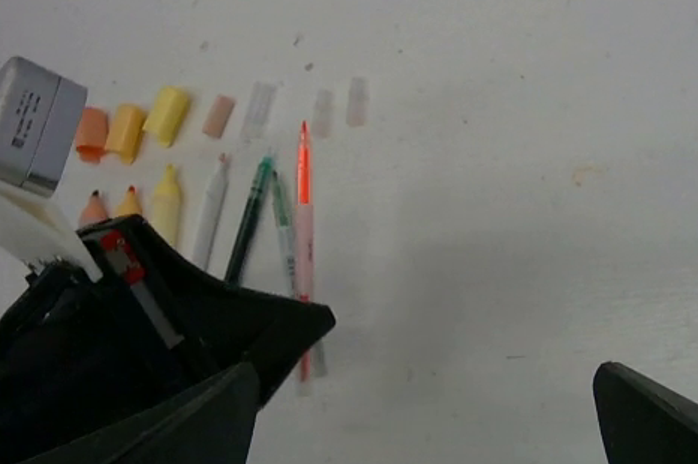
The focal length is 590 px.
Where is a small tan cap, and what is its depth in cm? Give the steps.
Location: (219, 114)
Endpoints: (209, 137), (227, 96)
Span in pixels = √((227 - 209)² + (137 - 96)²) = 45 px
Real span ≈ 3.4 cm
Depth = focal length × real span / span in pixels = 590 × 3.4 / 45 = 44.6 cm
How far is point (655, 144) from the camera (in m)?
0.31
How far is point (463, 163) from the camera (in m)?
0.35
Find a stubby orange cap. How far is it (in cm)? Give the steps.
Location: (92, 133)
Endpoints: (88, 160), (95, 108)
Span in pixels = √((95 - 88)² + (160 - 108)²) = 52 px
Real span ≈ 4.4 cm
Depth = focal length × real span / span in pixels = 590 × 4.4 / 52 = 49.9 cm
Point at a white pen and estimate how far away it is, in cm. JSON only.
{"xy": [211, 210], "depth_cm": 41.5}
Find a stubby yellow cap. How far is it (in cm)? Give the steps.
Location: (165, 111)
Endpoints: (155, 140), (180, 87)
Span in pixels = √((180 - 155)² + (140 - 87)²) = 59 px
Real span ≈ 4.4 cm
Depth = focal length × real span / span in pixels = 590 × 4.4 / 59 = 44.0 cm
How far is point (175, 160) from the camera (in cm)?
44.7
